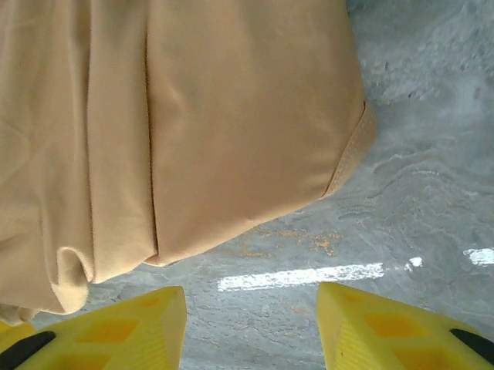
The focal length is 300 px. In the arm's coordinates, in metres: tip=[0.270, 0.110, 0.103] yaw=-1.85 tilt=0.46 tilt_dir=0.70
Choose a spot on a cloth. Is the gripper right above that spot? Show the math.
Cloth: pixel (168, 126)
Spot straight below the gripper: (308, 219)
Offset right in the image ≈ -0.072 m
Offset up in the image ≈ 0.054 m
Image right, in the arm's axes = (cos(yaw), sin(yaw)) = (cos(-1.85), sin(-1.85)) = (-0.276, -0.961)
Image up, in the arm's axes = (-sin(yaw), cos(yaw)) = (0.961, -0.276)
Move = offset right × image right + offset up × image up = -0.072 × (-0.276, -0.961) + 0.054 × (0.961, -0.276) = (0.072, 0.054) m
Goal = tip + move = (0.270, 0.110) + (0.072, 0.054) = (0.342, 0.164) m
Length of the move = √(0.072² + 0.054²) = 0.090 m
Lined up (within 0.02 m)? 0.090 ≥ 0.02, so no
